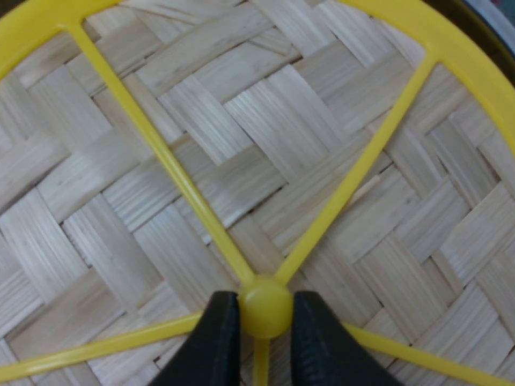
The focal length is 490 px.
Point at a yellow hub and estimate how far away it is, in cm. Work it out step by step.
Pixel: (265, 314)
Edges: (262, 275), (270, 339)
Size in the image = √((270 − 262)² + (339 − 275)²) = 64 px
Real size ≈ 1.6 cm
Depth = focal length × real size ÷ size in the image = 490 × 1.6 ÷ 64 = 12.2 cm
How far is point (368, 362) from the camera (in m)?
0.083
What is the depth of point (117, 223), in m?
0.129
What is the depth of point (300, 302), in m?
0.108
